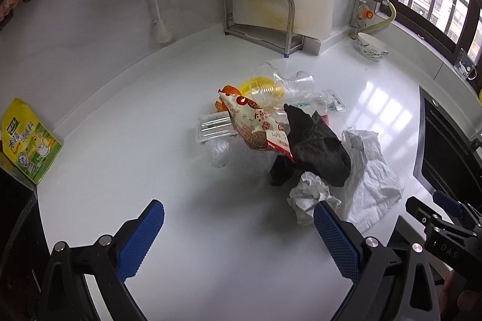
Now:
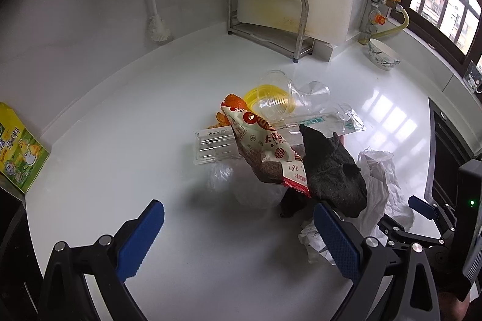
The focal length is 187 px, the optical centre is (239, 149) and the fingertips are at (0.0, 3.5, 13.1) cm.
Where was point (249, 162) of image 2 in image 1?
[241, 135]
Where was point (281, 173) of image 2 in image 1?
[266, 138]
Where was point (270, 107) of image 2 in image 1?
[261, 94]
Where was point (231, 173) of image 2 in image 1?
[227, 146]
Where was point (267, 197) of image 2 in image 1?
[259, 166]
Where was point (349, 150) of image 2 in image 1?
[331, 128]
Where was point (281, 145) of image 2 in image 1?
[266, 119]
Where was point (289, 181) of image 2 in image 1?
[272, 144]
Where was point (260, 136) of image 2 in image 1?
[250, 114]
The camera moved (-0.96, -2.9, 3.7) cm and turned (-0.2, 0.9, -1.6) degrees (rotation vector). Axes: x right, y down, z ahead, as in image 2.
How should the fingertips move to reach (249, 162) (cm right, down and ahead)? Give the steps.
In image 1: (241, 135)
Lens distortion: small
Corrected for the turn = (241, 135) rotated by (0.2, -0.9, 1.6) degrees = (238, 134)
Disparity in y = 134 - 162 = -28 px
Pixels from centre = 134 - 149 = -15 px
Depth = (focal length * move down - pixels from centre * move ahead) / disparity = (187 * (-2.9) - (-15) * 3.7) / (-28) = (-542.3 - (-55.5)) / (-28) = -486.8 / (-28) = 17.4 cm
Right of the camera = (x - centre x) * depth / focal length = (249 - 239) * 17.4 / 187 = 0.9 cm
Down from the camera = (y - centre y) * depth / focal length = (162 - 149) * 17.4 / 187 = 1.2 cm
Offset = (right, down, depth) - fingertips = (0.9, 1.2, 17.4) - (0.0, 3.5, 13.1) = (0.9, -2.3, 4.3) cm
Would closing now pinch that exact spot? no
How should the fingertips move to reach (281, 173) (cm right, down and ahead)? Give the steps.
In image 1: (266, 138)
Lens distortion: small
Corrected for the turn = (266, 138) rotated by (0.2, -0.9, 1.6) degrees = (263, 138)
Disparity in y = 138 - 173 = -35 px
Pixels from centre = 138 - 149 = -11 px
Depth = (focal length * move down - pixels from centre * move ahead) / disparity = (187 * (-2.9) - (-11) * 3.7) / (-35) = (-542.3 - (-40.7)) / (-35) = -501.6 / (-35) = 14.3 cm
Right of the camera: about 3.4 cm
Down from the camera: about 1.9 cm
Offset = (right, down, depth) - fingertips = (3.4, 1.9, 14.3) - (0.0, 3.5, 13.1) = (3.4, -1.6, 1.2) cm
Would closing now pinch that exact spot? no
